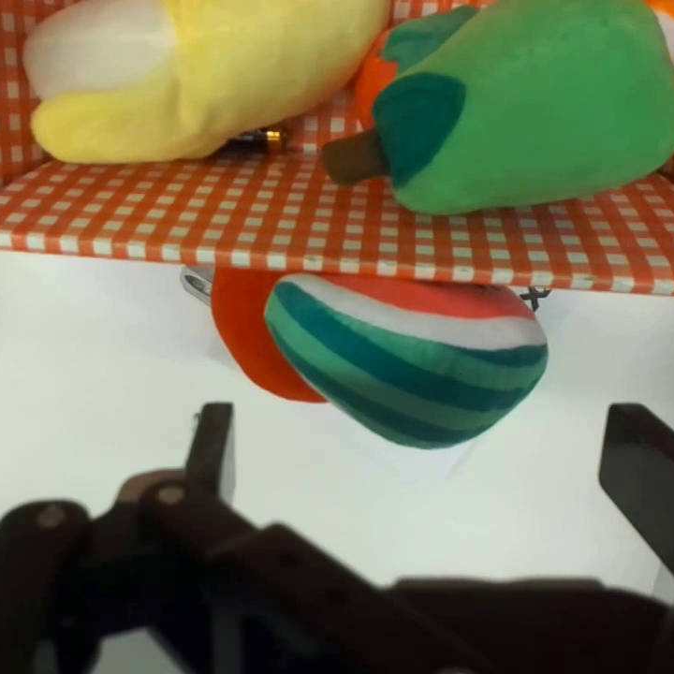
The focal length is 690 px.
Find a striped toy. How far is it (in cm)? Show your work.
Pixel: (418, 352)
Edges: (283, 354), (542, 374)
Apparent size = sqrt((542 - 283)^2 + (374 - 354)^2) = 260 px
True size ≈ 7.6 cm
Depth = focal length * true size / apparent size = 690 * 7.6 / 260 = 20.2 cm
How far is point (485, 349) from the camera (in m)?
0.188
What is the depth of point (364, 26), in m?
0.234
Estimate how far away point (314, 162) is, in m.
0.255
